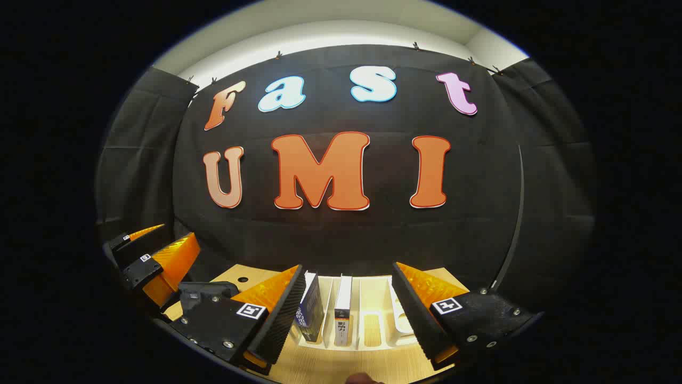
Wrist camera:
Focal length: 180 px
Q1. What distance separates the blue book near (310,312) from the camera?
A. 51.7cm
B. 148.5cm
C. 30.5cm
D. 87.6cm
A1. C

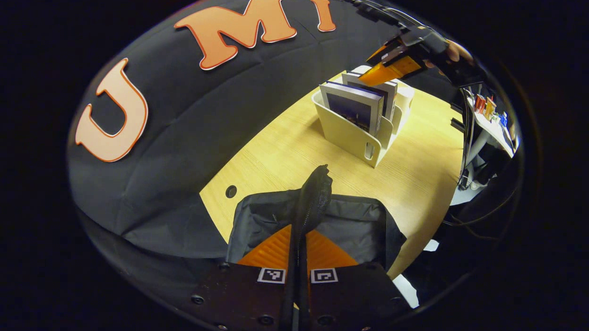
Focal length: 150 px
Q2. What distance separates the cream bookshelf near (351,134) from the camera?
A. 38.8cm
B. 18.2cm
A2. A

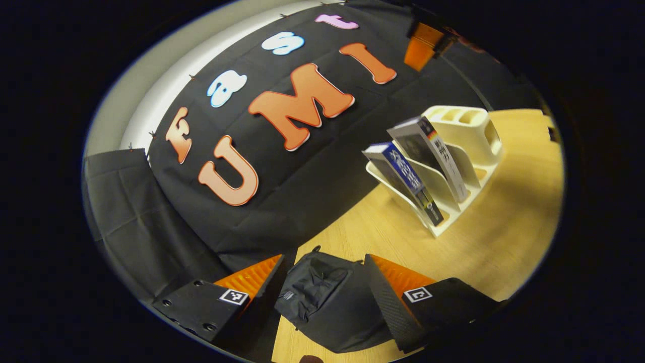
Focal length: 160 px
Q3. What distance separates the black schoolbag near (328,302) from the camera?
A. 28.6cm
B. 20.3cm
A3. A

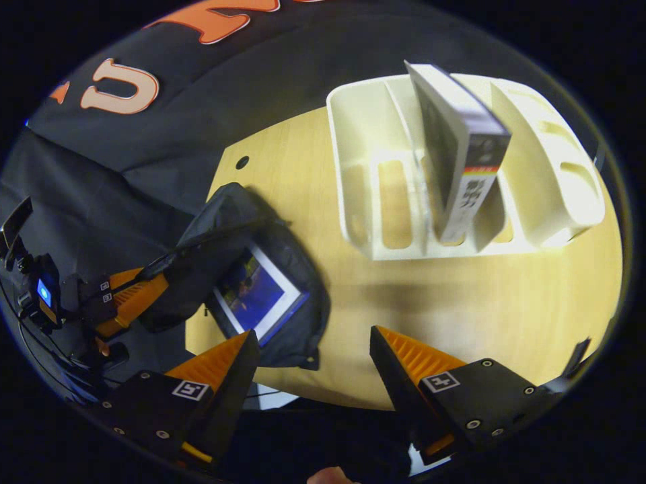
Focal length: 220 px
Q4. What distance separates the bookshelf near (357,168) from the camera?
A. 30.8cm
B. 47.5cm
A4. A

